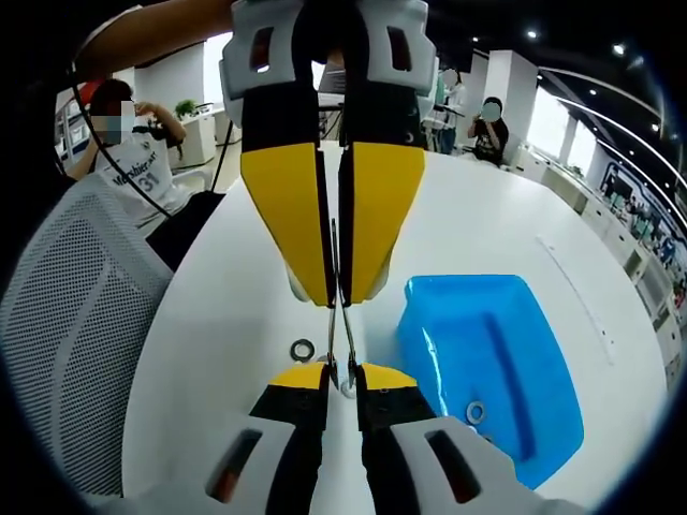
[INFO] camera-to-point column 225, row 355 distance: 14.8 centimeters.
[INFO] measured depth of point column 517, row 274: 24.3 centimeters.
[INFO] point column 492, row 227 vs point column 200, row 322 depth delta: 15.4 centimeters.
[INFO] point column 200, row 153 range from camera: 249.8 centimeters.
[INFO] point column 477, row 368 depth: 15.0 centimeters.
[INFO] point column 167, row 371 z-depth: 12.5 centimeters.
